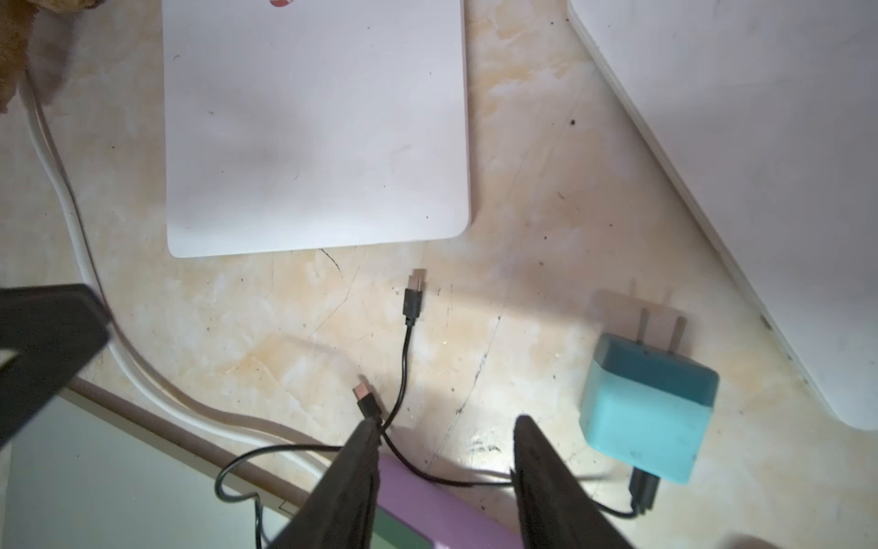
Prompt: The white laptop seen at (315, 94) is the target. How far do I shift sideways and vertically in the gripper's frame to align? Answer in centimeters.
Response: Left by 7.7 centimeters, up by 9.3 centimeters.

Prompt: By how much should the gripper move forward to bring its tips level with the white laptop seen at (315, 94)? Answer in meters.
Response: 0.143 meters.

